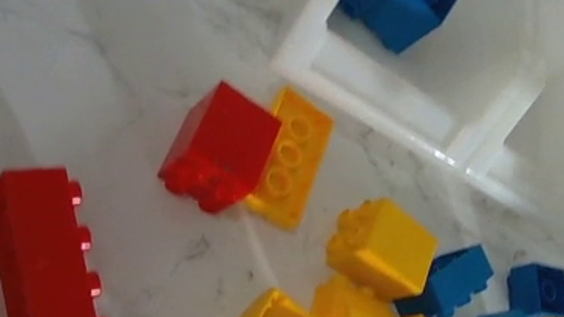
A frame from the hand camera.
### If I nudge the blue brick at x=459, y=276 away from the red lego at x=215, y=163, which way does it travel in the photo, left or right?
right

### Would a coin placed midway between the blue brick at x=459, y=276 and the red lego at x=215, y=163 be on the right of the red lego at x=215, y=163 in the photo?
yes

